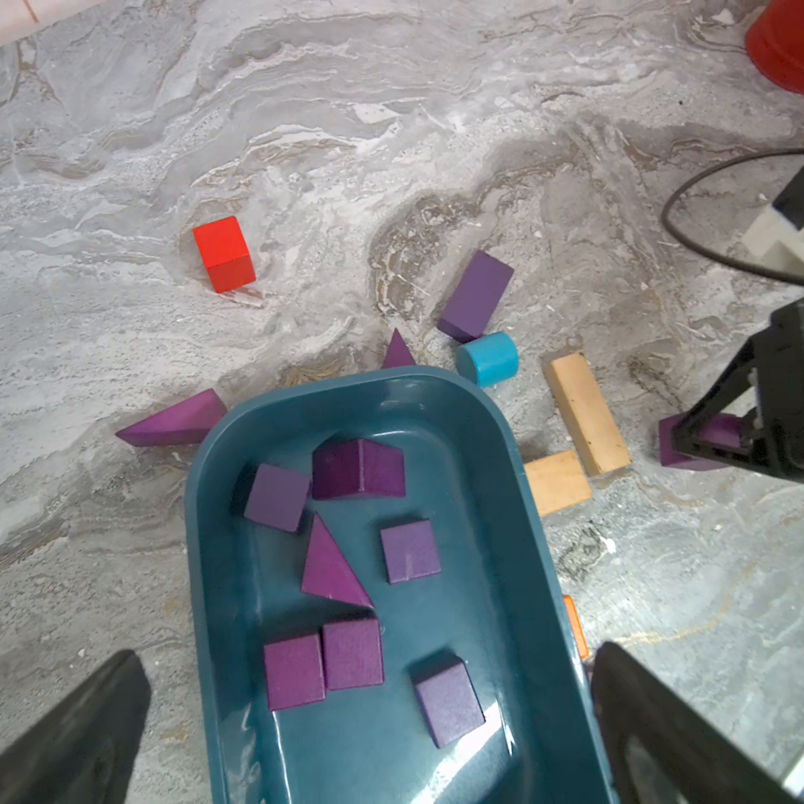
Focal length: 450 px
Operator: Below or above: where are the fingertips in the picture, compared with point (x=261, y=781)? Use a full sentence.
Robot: The fingertips appear above point (x=261, y=781) in the picture.
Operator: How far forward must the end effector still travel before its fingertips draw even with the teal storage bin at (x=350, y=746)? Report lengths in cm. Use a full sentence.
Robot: Along where the gripper points, the separation between its tips and the teal storage bin at (x=350, y=746) is 7.7 cm.
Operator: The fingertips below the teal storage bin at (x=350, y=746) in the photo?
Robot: No.
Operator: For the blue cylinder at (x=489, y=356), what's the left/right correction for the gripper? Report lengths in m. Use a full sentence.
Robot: The off-center distance of the blue cylinder at (x=489, y=356) from the gripper centerline is 0.074 m right.
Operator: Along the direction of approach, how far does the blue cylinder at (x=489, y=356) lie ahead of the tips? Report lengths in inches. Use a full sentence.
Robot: Along the tool axis, the blue cylinder at (x=489, y=356) sits beyond the tool tip by 7.8 in.
